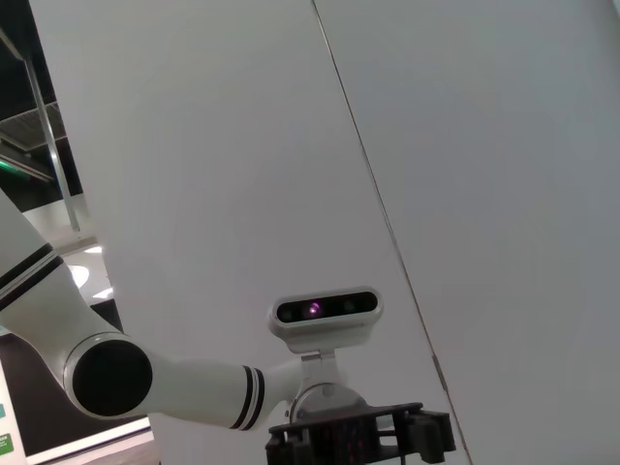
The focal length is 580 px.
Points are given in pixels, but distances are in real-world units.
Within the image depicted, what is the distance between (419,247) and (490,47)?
306mm

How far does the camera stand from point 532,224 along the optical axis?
0.793m

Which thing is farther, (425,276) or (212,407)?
(425,276)

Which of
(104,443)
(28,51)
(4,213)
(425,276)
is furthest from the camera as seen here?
(104,443)

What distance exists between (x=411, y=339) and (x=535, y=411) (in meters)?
0.176

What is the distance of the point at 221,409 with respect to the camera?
44.6 centimetres

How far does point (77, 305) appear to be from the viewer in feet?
1.454

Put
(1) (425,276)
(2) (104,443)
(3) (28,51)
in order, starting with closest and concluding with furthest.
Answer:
(1) (425,276) < (3) (28,51) < (2) (104,443)

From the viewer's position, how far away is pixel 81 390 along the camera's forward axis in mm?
403

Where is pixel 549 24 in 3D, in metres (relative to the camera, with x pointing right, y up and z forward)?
(0.331, 0.298, 0.842)

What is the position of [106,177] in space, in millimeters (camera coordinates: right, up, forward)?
(-300, 81, 841)

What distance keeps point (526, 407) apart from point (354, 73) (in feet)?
1.671

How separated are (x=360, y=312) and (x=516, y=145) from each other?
0.534m

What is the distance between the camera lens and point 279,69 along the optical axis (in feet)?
2.814

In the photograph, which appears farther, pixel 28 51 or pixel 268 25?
pixel 28 51

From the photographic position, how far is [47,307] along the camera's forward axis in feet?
1.422

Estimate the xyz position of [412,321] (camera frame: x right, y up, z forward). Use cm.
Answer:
(12.7, -11.5, 77.9)

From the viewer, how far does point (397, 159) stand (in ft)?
2.696

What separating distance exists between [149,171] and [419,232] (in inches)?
15.38

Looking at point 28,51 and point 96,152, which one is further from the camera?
point 28,51

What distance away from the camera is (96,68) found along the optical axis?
0.873 m

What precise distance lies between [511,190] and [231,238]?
1.282 ft

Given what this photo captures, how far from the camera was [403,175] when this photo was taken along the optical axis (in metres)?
0.817
